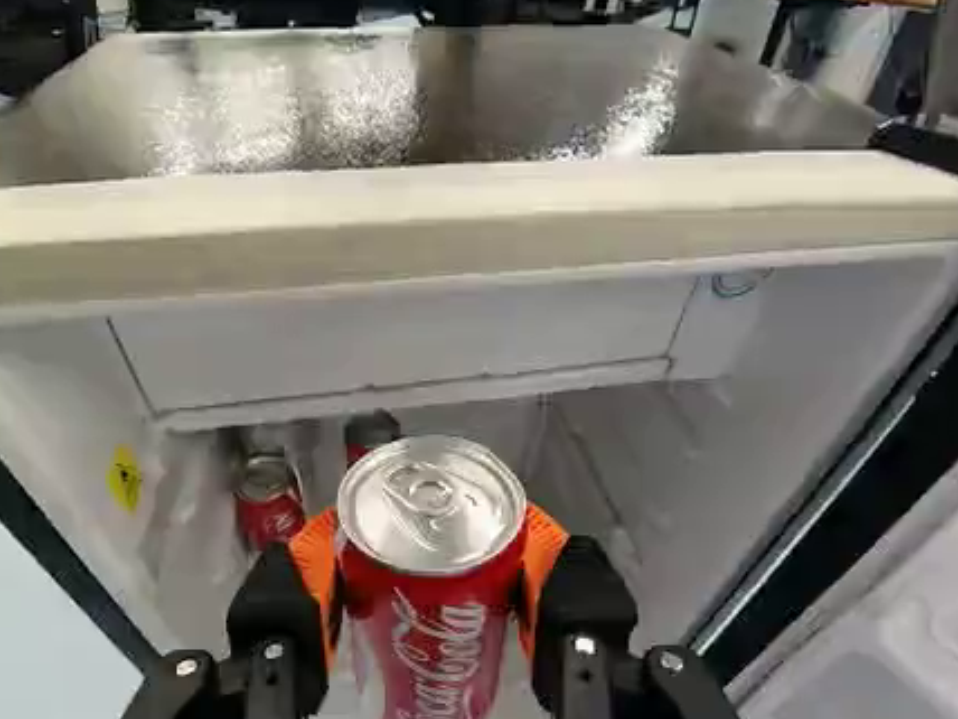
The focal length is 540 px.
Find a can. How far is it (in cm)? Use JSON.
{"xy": [433, 507], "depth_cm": 16.3}
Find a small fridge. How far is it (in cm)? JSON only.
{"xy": [815, 379], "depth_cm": 30.1}
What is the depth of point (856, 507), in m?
0.294
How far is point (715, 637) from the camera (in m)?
0.425
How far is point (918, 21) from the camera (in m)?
2.266
